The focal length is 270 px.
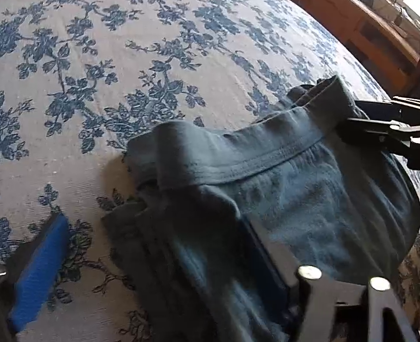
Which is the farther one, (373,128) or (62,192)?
(373,128)

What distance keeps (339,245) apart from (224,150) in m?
0.089

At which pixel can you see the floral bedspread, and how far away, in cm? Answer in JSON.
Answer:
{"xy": [116, 67], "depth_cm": 17.8}

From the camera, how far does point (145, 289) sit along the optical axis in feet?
0.361

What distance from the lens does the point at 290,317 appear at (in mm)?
69

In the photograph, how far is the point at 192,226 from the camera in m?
0.117

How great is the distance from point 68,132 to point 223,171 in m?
0.090

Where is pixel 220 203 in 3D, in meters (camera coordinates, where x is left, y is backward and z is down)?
(-0.005, -0.116, 0.014)

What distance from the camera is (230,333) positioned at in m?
0.094

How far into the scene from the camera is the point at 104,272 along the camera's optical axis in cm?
10.9

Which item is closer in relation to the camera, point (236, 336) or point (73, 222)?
point (236, 336)

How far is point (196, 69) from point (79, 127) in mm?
107

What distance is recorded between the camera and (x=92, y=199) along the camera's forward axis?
0.124m

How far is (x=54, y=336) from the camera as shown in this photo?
0.280 feet

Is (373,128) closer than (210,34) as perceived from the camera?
Yes

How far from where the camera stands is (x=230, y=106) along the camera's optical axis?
195 millimetres

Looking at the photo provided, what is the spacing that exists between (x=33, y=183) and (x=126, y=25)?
6.75 inches

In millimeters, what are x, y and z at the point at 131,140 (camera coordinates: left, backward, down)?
(43, -143, -17)
